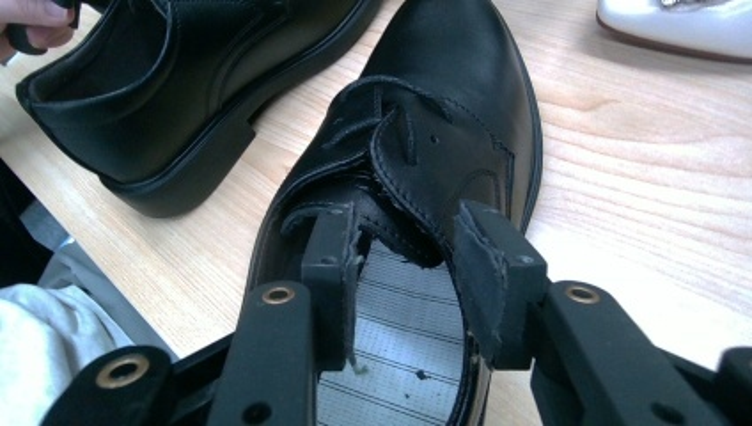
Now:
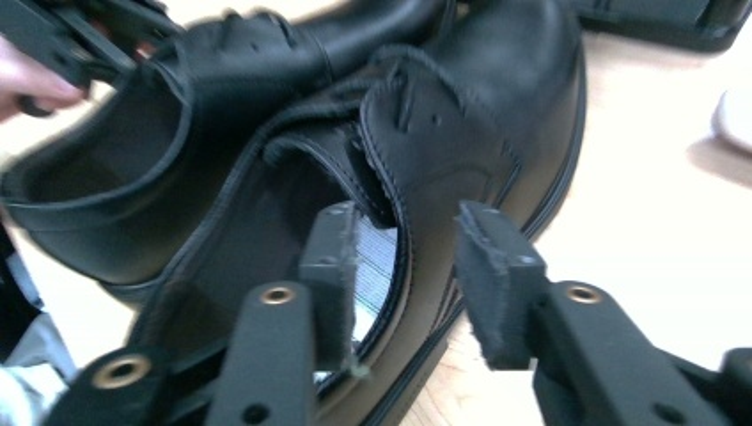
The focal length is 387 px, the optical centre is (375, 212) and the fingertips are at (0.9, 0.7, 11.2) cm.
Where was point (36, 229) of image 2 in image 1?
[53, 128]
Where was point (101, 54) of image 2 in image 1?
out of view
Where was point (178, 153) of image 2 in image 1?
[163, 57]
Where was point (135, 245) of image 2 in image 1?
[136, 144]
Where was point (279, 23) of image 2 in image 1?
out of view
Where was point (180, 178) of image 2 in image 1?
[167, 81]
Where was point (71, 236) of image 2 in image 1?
[80, 134]
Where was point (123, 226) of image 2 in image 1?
[124, 124]
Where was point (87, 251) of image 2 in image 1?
[95, 147]
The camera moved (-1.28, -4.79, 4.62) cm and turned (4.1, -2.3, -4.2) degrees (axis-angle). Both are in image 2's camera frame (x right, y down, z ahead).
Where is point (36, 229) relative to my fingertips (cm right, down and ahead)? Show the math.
Same point in image 1: (53, 128)
Lens distortion: small
With the camera's turn undone = (53, 128) rotated by (-4.1, 2.3, 4.2) degrees = (88, 137)
Disparity in y = 137 - 229 = -92 px
Pixels from centre = 137 - 212 = -75 px
Depth = (focal length * move down - pixels from centre * move ahead) / disparity = (387 * (-4.79) - (-75) * 4.62) / (-92) = (-1853.73 - (-346.5)) / (-92) = -1507.23 / (-92) = 16.4 cm
Right of the camera = (x - centre x) * depth / focal length = (36 - 375) * 16.4 / 387 = -14.4 cm
Down from the camera = (y - centre y) * depth / focal length = (229 - 212) * 16.4 / 387 = 0.7 cm
Offset = (right, down, depth) - fingertips = (-14.4, 0.7, 16.4) - (0.9, 0.7, 11.2) = (-15.3, 0.0, 5.2) cm
Between the fingers? no
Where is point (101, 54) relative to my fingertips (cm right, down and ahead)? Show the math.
Same point in image 1: out of view, so can't triangulate
Depth by eye ~ 22.0 cm
Right of the camera ~ -15.7 cm
Down from the camera ~ -9.1 cm
Offset = (right, down, depth) - fingertips = (-15.7, -9.1, 22.0) - (0.9, 0.7, 11.2) = (-16.6, -9.8, 10.8) cm
Between the fingers? no
